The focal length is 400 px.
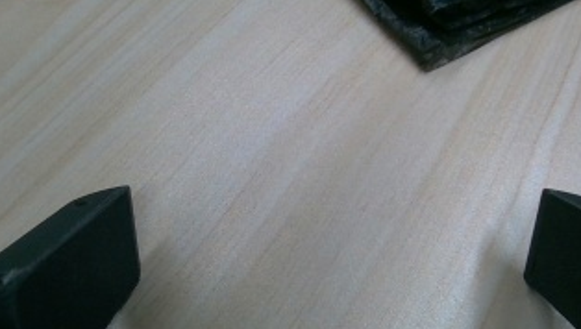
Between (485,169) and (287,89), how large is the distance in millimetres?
62

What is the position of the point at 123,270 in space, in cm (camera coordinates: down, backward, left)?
(2.1, -7.9, 3.3)

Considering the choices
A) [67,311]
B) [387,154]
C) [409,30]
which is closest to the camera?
[67,311]

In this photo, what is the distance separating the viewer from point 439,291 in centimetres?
9.6

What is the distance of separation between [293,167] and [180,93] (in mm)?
43

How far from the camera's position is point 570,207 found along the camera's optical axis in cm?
7.2

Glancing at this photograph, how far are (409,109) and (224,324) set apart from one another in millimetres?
80

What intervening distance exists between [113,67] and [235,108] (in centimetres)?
4.3

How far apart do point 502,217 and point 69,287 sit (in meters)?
0.101

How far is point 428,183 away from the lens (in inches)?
4.32

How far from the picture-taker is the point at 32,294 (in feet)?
0.185

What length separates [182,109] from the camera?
12.1cm

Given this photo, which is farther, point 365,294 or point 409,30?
point 409,30

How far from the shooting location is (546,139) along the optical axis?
11.6 cm

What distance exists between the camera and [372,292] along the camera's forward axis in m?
0.096

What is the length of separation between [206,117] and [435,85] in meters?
0.071

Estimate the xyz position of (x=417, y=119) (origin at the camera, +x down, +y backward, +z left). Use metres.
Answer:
(-0.013, -0.119, -0.038)

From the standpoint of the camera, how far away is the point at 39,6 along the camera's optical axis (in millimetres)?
141

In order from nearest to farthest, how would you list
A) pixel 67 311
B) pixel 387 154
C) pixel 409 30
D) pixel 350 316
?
pixel 67 311 < pixel 350 316 < pixel 387 154 < pixel 409 30

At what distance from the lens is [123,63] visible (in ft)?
0.423

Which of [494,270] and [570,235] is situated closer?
[570,235]

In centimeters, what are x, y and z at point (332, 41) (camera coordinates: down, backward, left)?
(-4.1, -13.4, -1.4)

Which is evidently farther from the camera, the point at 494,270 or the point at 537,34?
the point at 537,34
